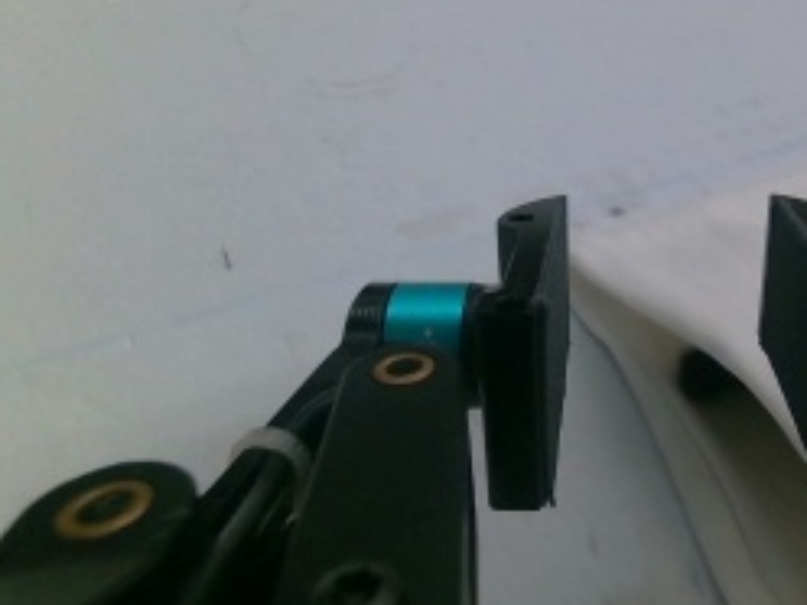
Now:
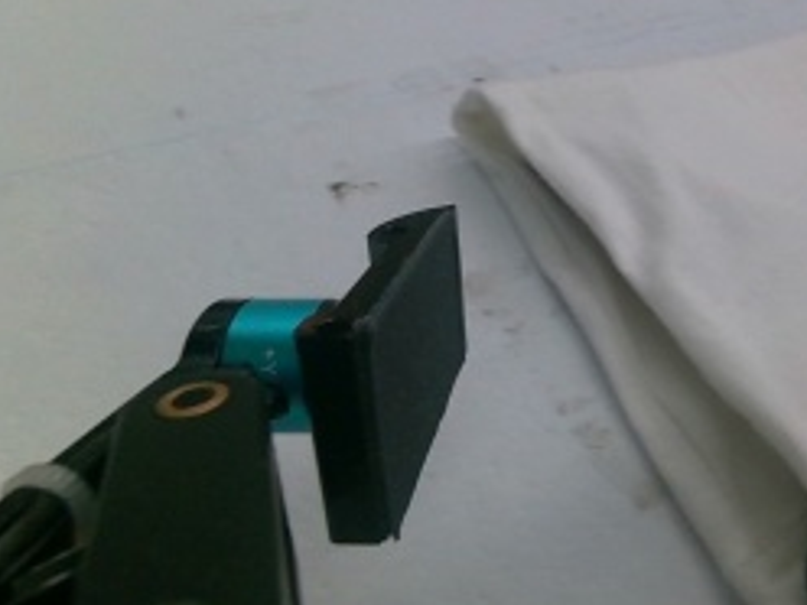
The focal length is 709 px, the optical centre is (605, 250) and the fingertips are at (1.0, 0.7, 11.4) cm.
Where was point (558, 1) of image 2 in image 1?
[705, 78]
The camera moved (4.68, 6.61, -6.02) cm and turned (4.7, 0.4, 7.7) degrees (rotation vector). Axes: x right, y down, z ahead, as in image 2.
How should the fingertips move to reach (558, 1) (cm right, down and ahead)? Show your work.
In image 1: (705, 78)
Lens distortion: small
Corrected for the turn = (705, 78) rotated by (-4.7, -0.4, -7.7) degrees = (679, 127)
Parallax in y = 127 - 1 = 126 px
Pixels from centre = 127 - 250 = -123 px
Depth = (focal length * move down - pixels from centre * move ahead) / parallax = (709 * 6.61 - (-123) * (-6.02)) / 126 = (4686.49 - 740.46) / 126 = 3946.03 / 126 = 31.3 cm
Right of the camera = (x - centre x) * depth / focal length = (558 - 605) * 31.3 / 709 = -2.1 cm
Down from the camera = (y - centre y) * depth / focal length = (1 - 250) * 31.3 / 709 = -11.0 cm
From the fingertips = (right, down, depth) - fingertips = (-2.1, -11.0, 31.3) - (1.0, 0.7, 11.4) = (-3.1, -11.7, 19.9) cm
Between the fingers? no
